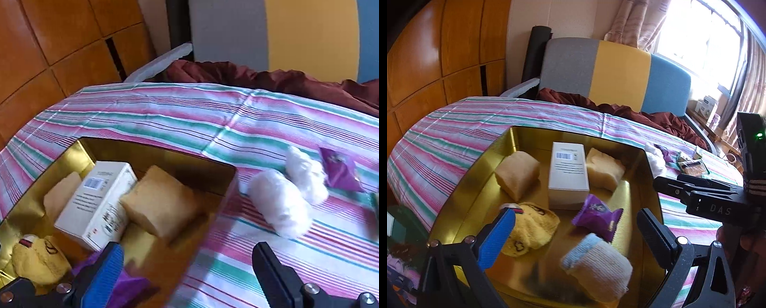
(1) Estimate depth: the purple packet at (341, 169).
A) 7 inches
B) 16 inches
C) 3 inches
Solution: A
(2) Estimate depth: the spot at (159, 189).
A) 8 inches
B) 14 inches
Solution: A
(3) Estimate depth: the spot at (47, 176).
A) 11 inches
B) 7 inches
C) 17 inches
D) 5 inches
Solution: A
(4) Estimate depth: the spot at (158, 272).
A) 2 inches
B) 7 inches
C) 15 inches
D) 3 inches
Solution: B
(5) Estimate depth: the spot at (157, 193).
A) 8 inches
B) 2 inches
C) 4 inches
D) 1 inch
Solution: A
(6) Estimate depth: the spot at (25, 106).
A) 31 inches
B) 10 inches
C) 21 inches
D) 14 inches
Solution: A
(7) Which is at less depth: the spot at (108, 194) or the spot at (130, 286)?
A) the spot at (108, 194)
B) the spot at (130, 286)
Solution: B
